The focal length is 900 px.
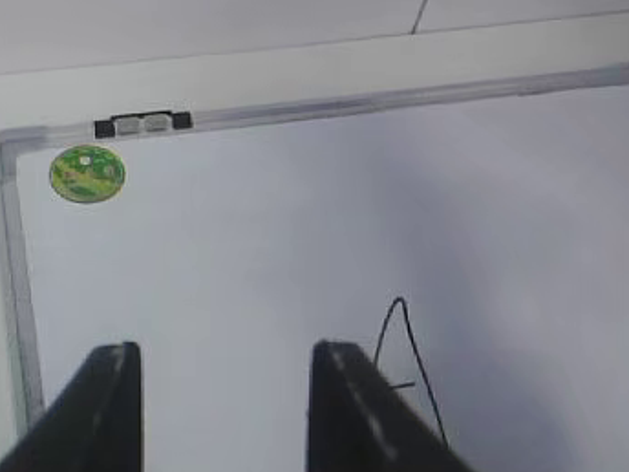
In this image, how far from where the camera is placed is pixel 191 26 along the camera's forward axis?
70.1 cm

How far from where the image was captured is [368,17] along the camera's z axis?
0.757 meters

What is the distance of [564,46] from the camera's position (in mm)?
827

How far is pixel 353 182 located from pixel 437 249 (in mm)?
80

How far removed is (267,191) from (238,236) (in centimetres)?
4.8

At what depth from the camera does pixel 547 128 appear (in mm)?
760

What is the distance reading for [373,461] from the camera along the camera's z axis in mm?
90

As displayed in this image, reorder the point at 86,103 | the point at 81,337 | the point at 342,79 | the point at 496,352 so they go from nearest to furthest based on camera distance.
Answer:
the point at 81,337 < the point at 496,352 < the point at 86,103 < the point at 342,79

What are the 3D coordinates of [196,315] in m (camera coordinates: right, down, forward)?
(-0.078, 0.053, 0.598)

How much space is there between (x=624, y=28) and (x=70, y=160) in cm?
52.5

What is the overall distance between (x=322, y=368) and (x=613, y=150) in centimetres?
69.4

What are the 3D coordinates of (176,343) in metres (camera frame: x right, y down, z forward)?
(-0.089, 0.069, 0.583)

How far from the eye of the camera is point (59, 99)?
2.251ft

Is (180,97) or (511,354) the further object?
(180,97)

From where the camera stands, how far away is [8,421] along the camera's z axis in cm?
54.0

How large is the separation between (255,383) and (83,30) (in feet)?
0.988

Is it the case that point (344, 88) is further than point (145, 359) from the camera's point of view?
Yes

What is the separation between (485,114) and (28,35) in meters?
0.373

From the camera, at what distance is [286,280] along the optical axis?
0.626 metres

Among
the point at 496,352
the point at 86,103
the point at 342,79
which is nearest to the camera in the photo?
the point at 496,352

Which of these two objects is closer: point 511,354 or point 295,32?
point 511,354

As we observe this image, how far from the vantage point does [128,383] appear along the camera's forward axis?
10.4 centimetres

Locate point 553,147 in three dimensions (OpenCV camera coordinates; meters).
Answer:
(0.190, -0.072, 0.749)
